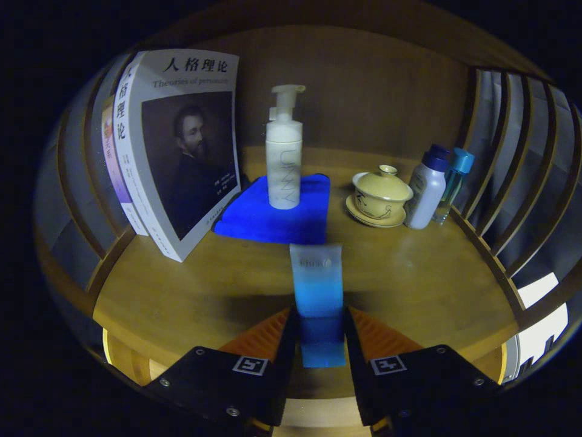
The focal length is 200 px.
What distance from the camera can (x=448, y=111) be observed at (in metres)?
0.210

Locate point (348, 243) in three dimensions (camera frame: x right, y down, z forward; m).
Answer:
(0.068, 0.034, 0.229)

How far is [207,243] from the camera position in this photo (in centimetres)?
22.8

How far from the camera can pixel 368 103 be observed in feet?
0.792

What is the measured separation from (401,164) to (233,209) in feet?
0.952

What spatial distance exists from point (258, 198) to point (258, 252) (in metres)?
0.090

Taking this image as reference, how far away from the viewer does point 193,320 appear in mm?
145

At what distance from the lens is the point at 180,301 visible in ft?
0.525

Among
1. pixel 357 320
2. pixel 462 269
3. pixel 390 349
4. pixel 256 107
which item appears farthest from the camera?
pixel 256 107

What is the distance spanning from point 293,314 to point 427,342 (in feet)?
0.430

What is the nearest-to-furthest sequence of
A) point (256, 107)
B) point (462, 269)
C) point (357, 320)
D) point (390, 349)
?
point (390, 349) < point (357, 320) < point (462, 269) < point (256, 107)

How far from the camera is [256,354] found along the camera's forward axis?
0.074 meters

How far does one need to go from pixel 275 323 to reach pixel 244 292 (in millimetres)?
73

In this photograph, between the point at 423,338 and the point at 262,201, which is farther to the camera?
the point at 262,201

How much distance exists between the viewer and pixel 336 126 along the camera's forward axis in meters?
0.278

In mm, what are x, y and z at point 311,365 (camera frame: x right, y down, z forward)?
(10, 121, 104)

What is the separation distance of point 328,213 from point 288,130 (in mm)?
142

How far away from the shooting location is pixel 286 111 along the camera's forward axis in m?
0.188

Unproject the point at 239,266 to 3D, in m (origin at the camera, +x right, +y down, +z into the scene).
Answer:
(-0.056, 0.057, 0.201)

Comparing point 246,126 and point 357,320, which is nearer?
point 357,320

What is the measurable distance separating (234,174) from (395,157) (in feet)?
0.883

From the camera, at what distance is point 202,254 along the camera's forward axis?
213mm

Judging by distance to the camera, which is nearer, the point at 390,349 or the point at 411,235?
the point at 390,349
